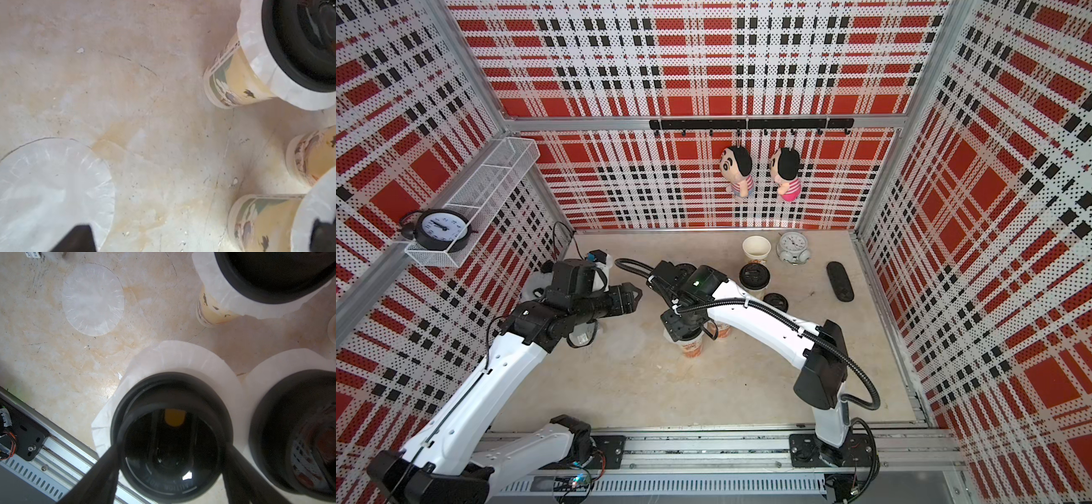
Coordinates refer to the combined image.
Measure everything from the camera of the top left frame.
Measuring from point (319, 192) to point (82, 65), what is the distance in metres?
0.258

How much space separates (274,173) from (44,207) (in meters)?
0.249

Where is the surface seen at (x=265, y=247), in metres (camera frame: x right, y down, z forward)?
(0.081, 0.090, 0.261)

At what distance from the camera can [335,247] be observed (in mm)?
82

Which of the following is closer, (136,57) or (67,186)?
(67,186)

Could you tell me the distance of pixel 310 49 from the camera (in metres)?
0.179

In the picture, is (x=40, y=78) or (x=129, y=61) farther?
(x=129, y=61)

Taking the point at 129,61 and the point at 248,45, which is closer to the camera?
the point at 248,45

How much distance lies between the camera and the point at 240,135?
1.209ft

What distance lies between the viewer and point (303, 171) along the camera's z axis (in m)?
0.342

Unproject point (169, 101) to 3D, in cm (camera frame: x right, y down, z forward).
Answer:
(0.4, -2.9, 35.4)

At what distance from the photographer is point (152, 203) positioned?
0.339 m

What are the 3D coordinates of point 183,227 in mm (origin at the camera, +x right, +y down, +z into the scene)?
(19, 96, 343)

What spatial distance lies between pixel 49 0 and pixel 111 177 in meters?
0.193

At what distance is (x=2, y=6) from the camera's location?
32.4 centimetres

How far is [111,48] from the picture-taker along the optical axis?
34.4cm

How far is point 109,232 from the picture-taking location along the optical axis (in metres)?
0.327

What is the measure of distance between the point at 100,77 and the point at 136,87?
0.040 meters

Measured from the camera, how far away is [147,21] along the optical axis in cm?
35.8

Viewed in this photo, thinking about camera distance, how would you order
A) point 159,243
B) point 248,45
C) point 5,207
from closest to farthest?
point 248,45
point 5,207
point 159,243

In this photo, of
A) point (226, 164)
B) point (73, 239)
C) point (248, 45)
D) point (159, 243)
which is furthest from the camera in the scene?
point (226, 164)

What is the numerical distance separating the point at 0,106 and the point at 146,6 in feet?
0.600

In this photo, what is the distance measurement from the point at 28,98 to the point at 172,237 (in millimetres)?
197
